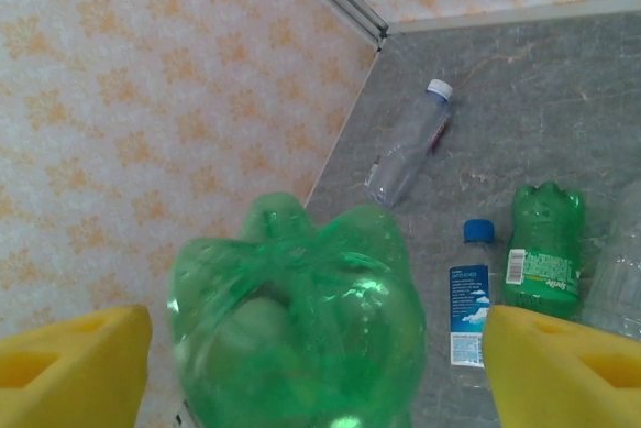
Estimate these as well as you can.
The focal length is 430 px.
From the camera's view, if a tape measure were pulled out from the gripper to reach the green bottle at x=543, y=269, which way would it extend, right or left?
right
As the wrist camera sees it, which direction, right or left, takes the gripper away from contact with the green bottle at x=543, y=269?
left
